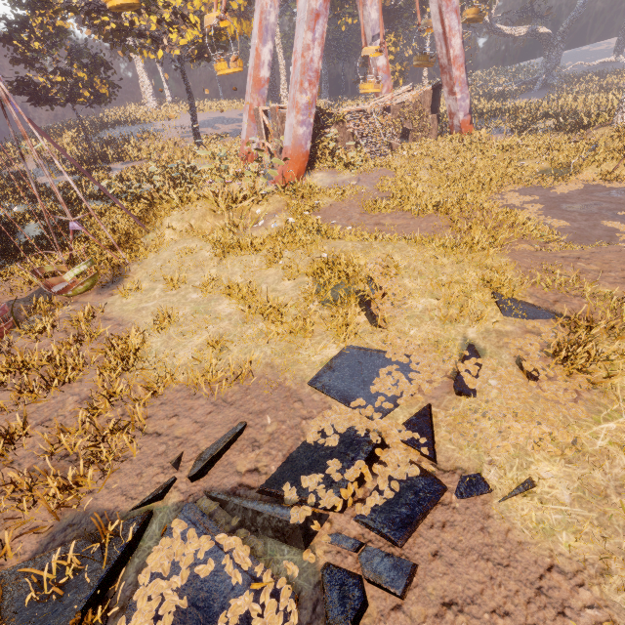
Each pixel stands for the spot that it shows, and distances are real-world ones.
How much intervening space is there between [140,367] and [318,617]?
578 centimetres

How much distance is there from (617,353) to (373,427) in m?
4.51

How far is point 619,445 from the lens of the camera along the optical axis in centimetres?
433

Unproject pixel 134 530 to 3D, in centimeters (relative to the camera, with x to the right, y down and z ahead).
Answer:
(-237, 290, 415)

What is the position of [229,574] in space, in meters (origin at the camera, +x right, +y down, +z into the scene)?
(-0.96, 3.01, 3.59)

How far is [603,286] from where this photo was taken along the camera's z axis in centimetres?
733

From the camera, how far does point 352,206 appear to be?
14055 millimetres

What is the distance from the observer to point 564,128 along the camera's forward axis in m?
23.2

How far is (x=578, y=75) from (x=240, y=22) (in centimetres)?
5912

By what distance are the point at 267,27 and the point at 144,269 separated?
20154mm

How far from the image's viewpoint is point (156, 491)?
4.67m

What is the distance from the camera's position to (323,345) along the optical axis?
23.1ft

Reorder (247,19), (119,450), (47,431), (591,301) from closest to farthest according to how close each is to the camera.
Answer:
(119,450), (47,431), (591,301), (247,19)

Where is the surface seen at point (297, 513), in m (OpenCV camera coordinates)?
(-0.19, 2.55, 3.97)

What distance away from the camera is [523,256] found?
8812 mm

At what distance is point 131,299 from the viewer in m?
9.73

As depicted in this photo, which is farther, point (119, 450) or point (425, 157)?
point (425, 157)

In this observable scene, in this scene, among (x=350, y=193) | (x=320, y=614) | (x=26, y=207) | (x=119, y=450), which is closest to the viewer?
(x=320, y=614)

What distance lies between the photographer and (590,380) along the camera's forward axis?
204 inches

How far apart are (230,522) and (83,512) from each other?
226 centimetres

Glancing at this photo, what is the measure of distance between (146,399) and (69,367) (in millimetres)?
2063

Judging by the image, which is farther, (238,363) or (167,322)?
(167,322)

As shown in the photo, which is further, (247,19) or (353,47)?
(353,47)
